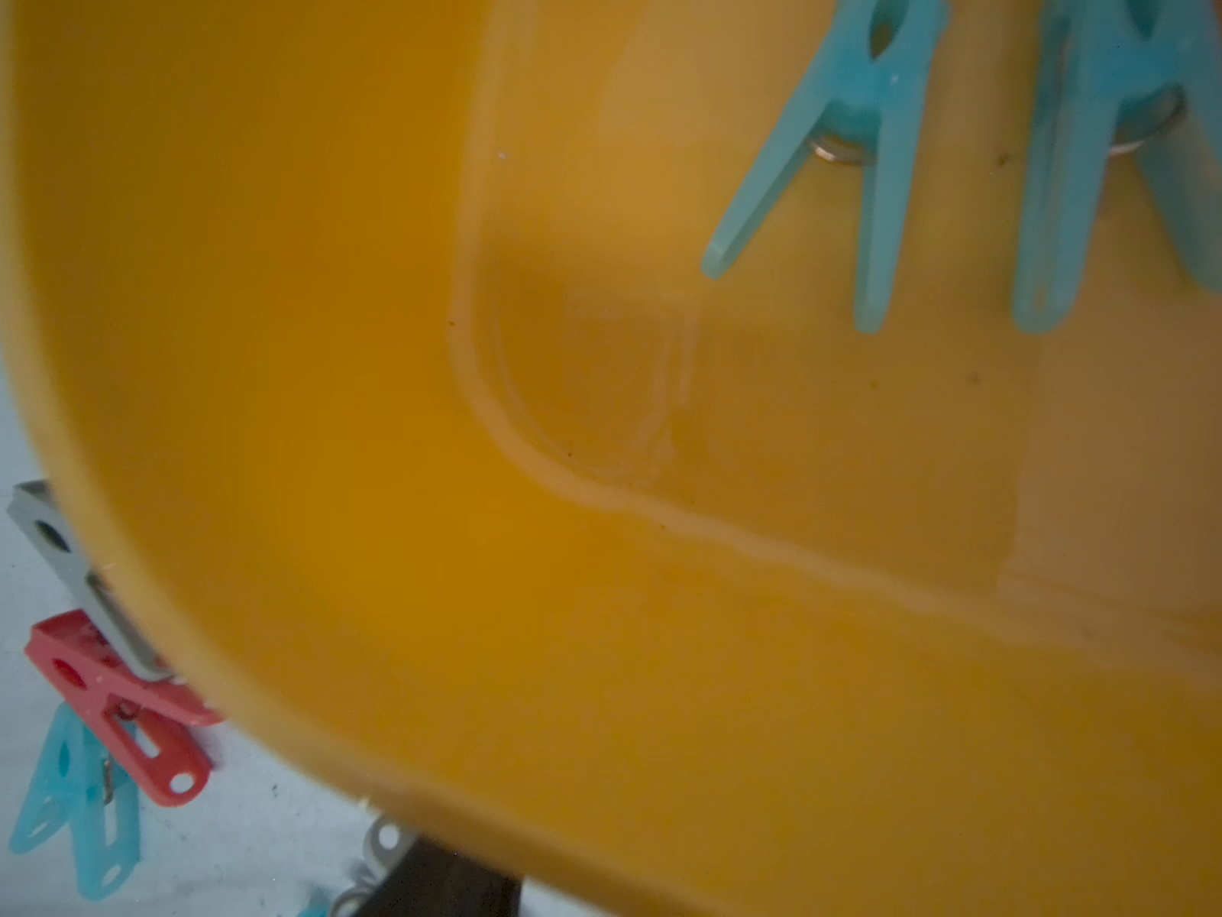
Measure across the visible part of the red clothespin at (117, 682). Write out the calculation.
Actual size ~ 5.5 cm
Opposite edges: (58, 616), (206, 780)
Size in the image = sqrt((206 - 58)**2 + (780 - 616)**2) = 221 px
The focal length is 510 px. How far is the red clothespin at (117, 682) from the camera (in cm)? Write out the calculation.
Distance = focal length * actual size / size in the image = 510 * 5.5 / 221 = 12.7 cm
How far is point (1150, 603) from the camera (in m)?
0.092
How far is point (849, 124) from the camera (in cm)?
8.8
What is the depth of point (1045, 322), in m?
0.087
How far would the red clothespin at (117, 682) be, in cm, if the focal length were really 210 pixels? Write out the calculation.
Distance = focal length * actual size / size in the image = 210 * 5.5 / 221 = 5.2 cm
